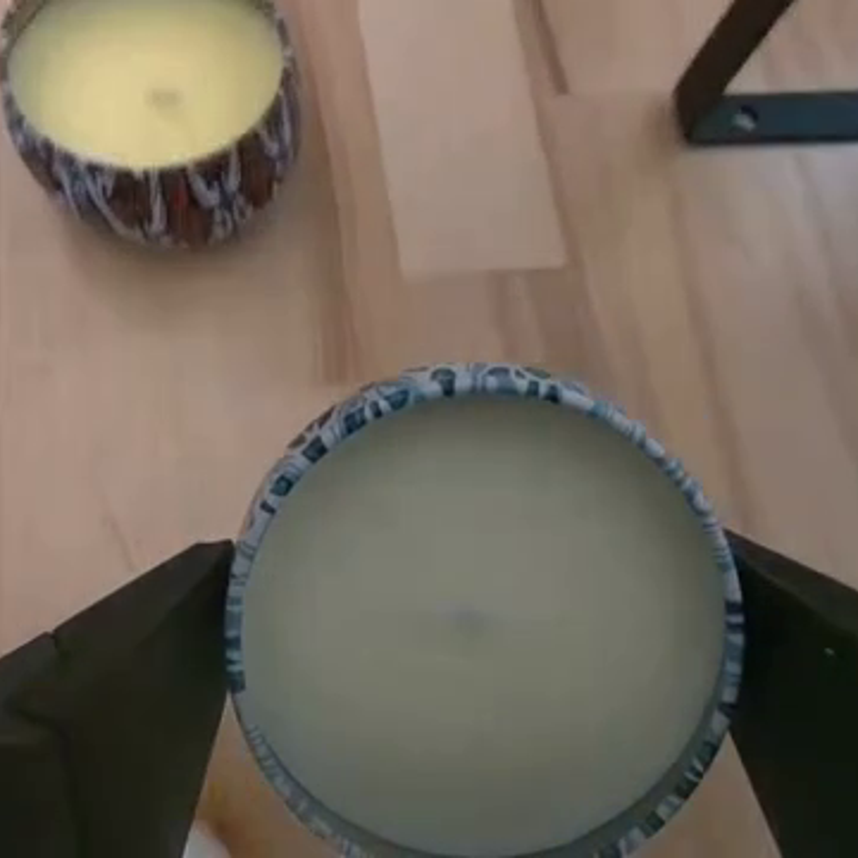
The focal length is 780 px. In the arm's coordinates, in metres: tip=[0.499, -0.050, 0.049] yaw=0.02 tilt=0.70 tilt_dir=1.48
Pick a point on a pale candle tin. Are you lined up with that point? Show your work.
Pale candle tin: pixel (485, 606)
Where the gripper would land, going straight down: (466, 564)
Offset right in the image ≈ -0.001 m
Offset up in the image ≈ -0.008 m
Image right, in the arm's axes = (cos(yaw), sin(yaw)) = (cos(0.02), sin(0.02)) = (1.000, 0.020)
Image up, in the arm's axes = (-sin(yaw), cos(yaw)) = (-0.020, 1.000)
Move = offset right · image right + offset up · image up = -0.001 · (1.000, 0.020) + (-0.008) · (-0.020, 1.000) = (-0.001, -0.008) m
New position = tip + move = (0.499, -0.050) + (-0.001, -0.008) = (0.498, -0.058) m
Length of the move = √((-0.001)² + (-0.008)²) = 0.008 m
Lined up (within 0.02 m)? 0.008 < 0.02, so yes
